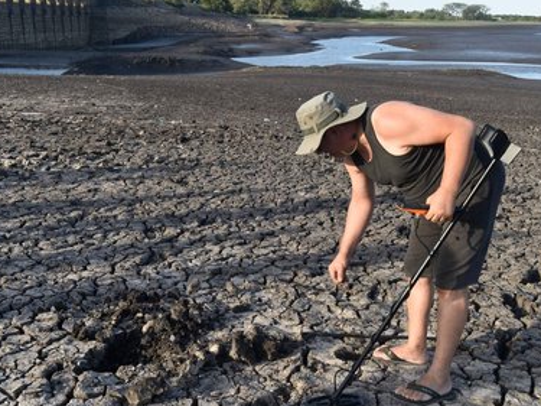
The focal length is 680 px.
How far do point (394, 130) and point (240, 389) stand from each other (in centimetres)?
148

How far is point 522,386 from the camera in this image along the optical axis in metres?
3.44

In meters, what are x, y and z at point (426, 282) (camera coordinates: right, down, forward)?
(0.75, 0.38, 3.30)

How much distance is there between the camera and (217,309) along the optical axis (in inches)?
167

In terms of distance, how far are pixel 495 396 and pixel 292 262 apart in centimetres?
208

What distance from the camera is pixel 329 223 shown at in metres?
6.12

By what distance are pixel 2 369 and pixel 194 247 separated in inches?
82.9

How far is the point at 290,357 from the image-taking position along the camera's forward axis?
12.1 feet

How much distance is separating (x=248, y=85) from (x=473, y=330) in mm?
14615

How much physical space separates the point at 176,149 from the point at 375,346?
18.1 ft

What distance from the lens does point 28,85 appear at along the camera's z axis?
617 inches

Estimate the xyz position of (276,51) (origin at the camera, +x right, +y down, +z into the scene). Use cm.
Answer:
(34, -920, 4100)

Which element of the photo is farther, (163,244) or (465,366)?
(163,244)

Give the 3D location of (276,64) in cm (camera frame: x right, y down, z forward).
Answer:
(26, -641, 3128)

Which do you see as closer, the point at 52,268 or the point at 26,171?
the point at 52,268

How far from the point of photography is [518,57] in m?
36.2

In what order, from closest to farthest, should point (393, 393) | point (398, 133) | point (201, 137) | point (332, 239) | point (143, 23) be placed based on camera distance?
point (398, 133) → point (393, 393) → point (332, 239) → point (201, 137) → point (143, 23)

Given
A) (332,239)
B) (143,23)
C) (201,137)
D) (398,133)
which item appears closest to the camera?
(398,133)

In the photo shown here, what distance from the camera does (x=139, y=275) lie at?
478 cm

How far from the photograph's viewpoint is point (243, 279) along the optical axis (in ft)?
15.5

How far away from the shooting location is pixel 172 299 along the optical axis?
434 centimetres

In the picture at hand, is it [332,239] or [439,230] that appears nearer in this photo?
[439,230]

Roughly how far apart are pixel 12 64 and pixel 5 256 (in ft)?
81.6
